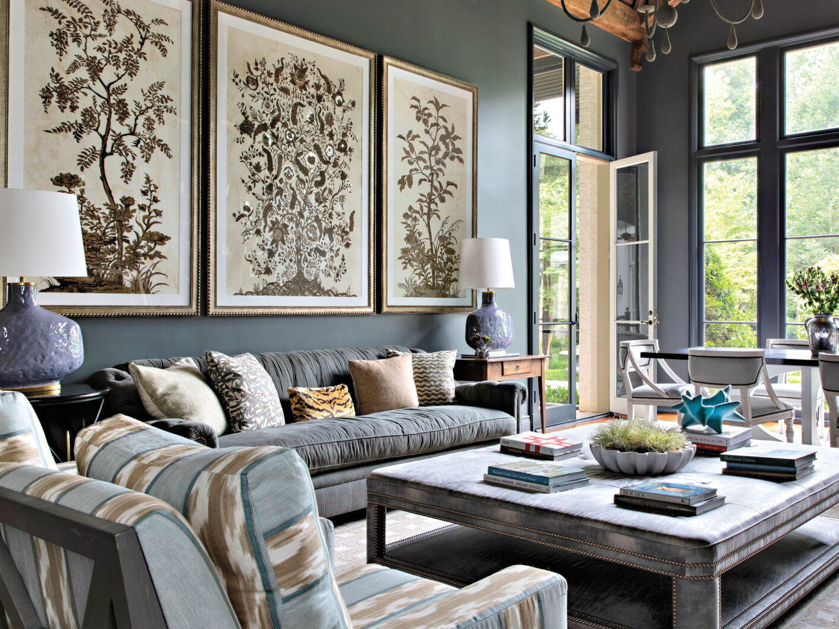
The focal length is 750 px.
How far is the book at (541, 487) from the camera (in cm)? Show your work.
Edge pixels: (482, 480), (587, 484)
Real span ≈ 34.1 cm
Span in the image = √((587 - 482)² + (484 - 480)²) = 105 px
Depth = focal length · real span / span in the image = 750 · 34.1 / 105 = 243.6 cm
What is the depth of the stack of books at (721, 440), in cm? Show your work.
Edge pixels: (686, 439), (752, 434)
Real span ≈ 26.8 cm
Span in the image = √((752 - 686)² + (439 - 434)²) = 66 px
Depth = focal length · real span / span in the image = 750 · 26.8 / 66 = 304.5 cm
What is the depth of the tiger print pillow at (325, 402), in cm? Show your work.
Edge pixels: (290, 404), (351, 399)
Real span ≈ 31.9 cm
Span in the image = √((351 - 290)² + (404 - 399)²) = 61 px
Depth = focal length · real span / span in the image = 750 · 31.9 / 61 = 392.2 cm
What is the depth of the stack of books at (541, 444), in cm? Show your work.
Edge pixels: (499, 439), (581, 450)
Real span ≈ 32.4 cm
Span in the image = √((581 - 499)² + (450 - 439)²) = 83 px
Depth = focal length · real span / span in the image = 750 · 32.4 / 83 = 292.8 cm
